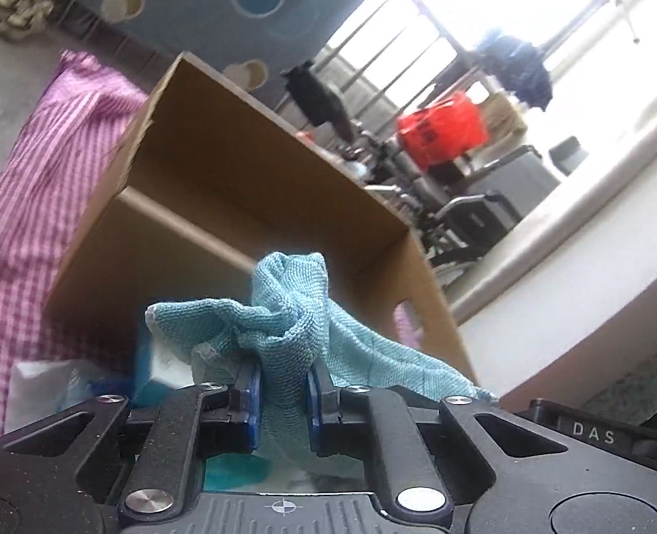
1. Where along the depth axis is pixel (x=100, y=87), counting from the camera? Answer in millimeters. No need to be exact. Format: JSON
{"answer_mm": 430}
2. Where along the depth axis is pixel (x=491, y=217), counting from the camera? Answer in millimeters. No need to be exact. Format: JSON
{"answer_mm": 1409}
3. Where along the depth axis is pixel (x=9, y=171), counting from the camera? Answer in millimeters. No need to be exact. Format: JSON
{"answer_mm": 287}
4. Where along the depth axis is pixel (x=550, y=317), counting from the camera? Answer in millimeters. No need to be exact. Format: JSON
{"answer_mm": 1081}
5. Where along the depth axis is pixel (x=502, y=14), counting from the camera? Answer in millimeters. No need to be exact. Format: JSON
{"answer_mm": 1882}
6. Where along the depth axis is pixel (x=448, y=5), counting from the camera? Answer in millimeters. No need to be exact. Format: JSON
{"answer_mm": 1760}
7. What distance separates pixel (x=27, y=70) from the camera? Answer in millimeters. No need to be exact. Format: JSON
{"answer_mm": 1102}
8. how far pixel (x=491, y=217) from pixel (x=27, y=70)
Answer in millimeters. No need to be exact. Format: JSON
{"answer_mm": 1553}
